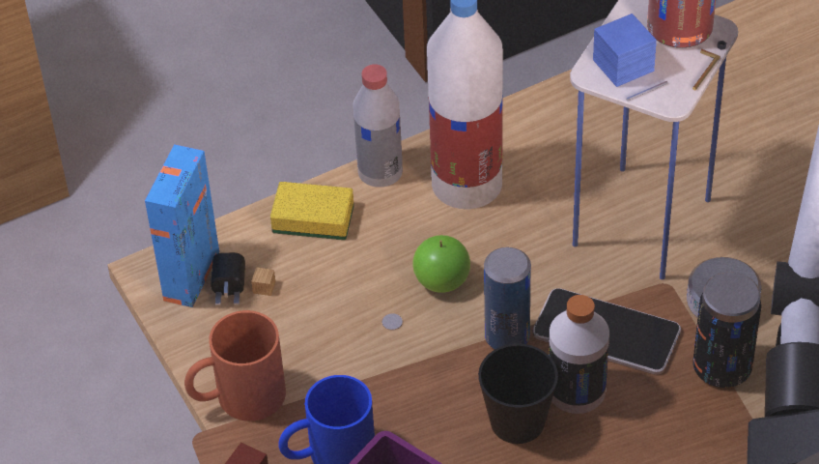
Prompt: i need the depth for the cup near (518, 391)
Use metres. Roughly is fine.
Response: 2.4m.

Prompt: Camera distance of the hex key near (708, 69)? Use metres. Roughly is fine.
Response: 2.4m.

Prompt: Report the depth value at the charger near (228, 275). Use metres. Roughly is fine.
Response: 2.5m.

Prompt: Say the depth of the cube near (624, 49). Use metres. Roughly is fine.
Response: 2.3m.

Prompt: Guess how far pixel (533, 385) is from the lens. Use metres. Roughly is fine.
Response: 2.4m.

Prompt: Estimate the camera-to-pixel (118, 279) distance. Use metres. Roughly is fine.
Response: 2.6m.

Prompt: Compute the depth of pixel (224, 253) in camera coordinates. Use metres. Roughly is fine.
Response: 2.6m.

